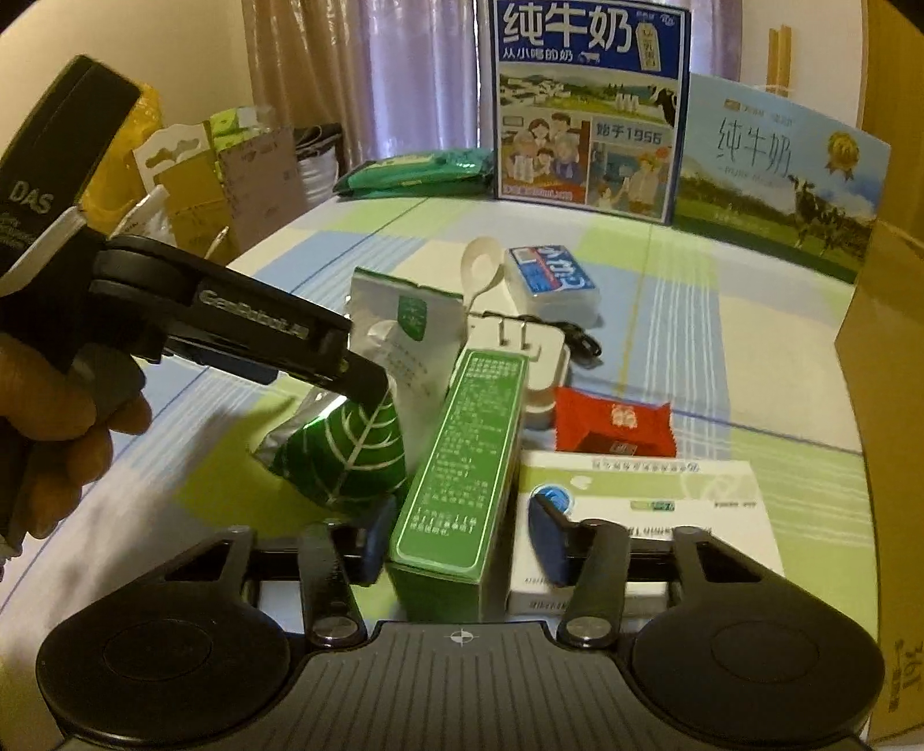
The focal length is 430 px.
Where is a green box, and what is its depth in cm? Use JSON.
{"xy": [444, 535], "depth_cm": 13.0}
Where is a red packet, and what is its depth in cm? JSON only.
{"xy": [588, 426], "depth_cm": 21.3}
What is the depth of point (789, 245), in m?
0.389
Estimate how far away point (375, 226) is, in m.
0.465
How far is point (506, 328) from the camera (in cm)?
25.9
